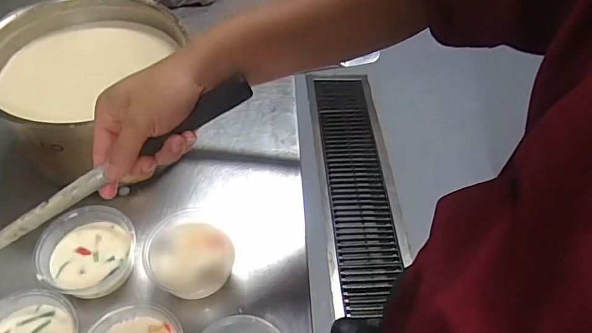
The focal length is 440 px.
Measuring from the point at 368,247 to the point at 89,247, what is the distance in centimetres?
117.4

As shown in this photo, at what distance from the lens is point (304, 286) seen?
531 millimetres

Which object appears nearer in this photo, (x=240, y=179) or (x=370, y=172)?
(x=240, y=179)

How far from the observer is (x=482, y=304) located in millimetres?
314

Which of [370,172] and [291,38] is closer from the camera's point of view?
[291,38]

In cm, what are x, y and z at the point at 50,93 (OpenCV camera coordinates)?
(-31.7, -9.5, 57.5)

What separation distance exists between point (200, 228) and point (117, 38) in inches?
12.30

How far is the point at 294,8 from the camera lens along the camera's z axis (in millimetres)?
391

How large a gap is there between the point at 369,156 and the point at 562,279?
1.580 m

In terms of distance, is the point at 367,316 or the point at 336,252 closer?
the point at 367,316

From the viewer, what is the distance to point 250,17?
378mm

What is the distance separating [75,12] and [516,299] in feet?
2.115

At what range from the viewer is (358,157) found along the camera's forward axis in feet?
5.952

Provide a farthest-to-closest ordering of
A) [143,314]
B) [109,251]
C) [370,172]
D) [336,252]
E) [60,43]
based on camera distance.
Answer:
[370,172], [336,252], [60,43], [109,251], [143,314]

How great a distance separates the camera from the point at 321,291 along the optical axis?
1.431 meters

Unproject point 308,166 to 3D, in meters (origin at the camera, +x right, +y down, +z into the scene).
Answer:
(0.045, -0.001, 1.672)

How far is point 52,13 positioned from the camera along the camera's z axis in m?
0.617

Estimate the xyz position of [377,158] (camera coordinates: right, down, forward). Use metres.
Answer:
(0.333, -0.034, 1.823)

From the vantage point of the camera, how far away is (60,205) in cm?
38.8

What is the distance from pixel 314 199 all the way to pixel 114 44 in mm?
1086

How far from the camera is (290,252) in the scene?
1.839 ft

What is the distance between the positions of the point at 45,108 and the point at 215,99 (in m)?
0.318

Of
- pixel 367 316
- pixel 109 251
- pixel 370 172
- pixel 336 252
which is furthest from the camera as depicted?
pixel 370 172
